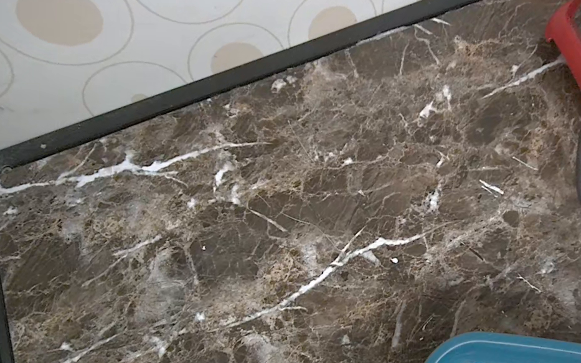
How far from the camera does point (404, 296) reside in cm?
36.9

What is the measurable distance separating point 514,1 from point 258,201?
34.3 centimetres

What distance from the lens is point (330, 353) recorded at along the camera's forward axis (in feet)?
1.211

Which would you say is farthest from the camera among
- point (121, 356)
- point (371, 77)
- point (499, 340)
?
point (371, 77)

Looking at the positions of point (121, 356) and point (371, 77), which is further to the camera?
point (371, 77)

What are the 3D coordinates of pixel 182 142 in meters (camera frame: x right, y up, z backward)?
(-0.103, 0.033, -0.471)

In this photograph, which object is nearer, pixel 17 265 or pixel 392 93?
pixel 392 93

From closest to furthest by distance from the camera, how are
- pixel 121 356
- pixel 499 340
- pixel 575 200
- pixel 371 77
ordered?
pixel 499 340
pixel 575 200
pixel 121 356
pixel 371 77

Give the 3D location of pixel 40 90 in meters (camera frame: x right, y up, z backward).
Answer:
(-0.229, 0.076, -0.483)

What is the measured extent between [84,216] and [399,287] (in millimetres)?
316

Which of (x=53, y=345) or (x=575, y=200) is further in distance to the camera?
(x=53, y=345)

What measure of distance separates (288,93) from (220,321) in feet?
0.738

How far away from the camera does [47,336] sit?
1.434 feet

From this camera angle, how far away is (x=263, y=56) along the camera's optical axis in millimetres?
510

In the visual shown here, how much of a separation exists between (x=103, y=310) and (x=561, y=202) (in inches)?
17.68

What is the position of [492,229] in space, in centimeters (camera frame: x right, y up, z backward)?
(19.4, -4.2, -36.9)

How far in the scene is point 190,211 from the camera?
44.6 centimetres

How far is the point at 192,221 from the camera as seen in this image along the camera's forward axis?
441mm

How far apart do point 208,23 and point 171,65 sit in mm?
62

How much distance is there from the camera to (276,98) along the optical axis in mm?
464

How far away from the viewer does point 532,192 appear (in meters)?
0.371

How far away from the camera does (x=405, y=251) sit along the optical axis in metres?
0.382

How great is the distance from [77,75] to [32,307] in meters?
0.211
